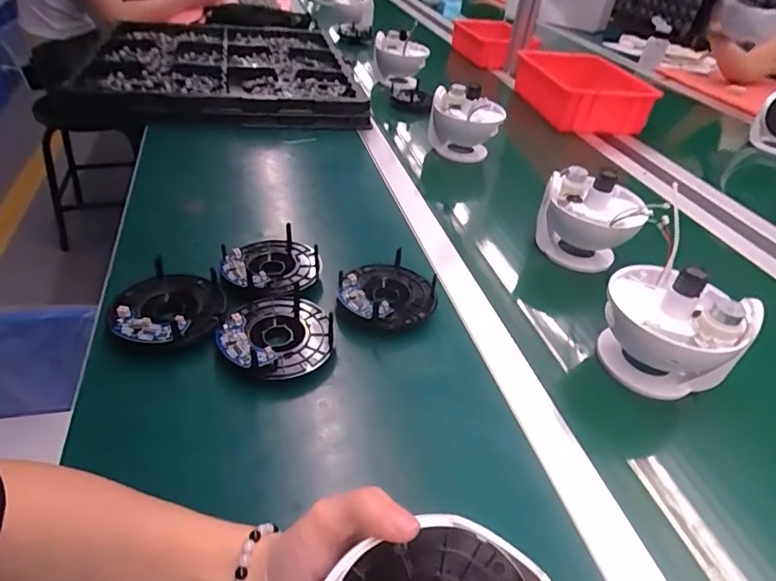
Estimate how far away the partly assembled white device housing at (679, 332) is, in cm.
46.6
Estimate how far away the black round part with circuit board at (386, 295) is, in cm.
52.0
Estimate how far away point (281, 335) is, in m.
0.441
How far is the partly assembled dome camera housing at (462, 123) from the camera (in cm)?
84.7
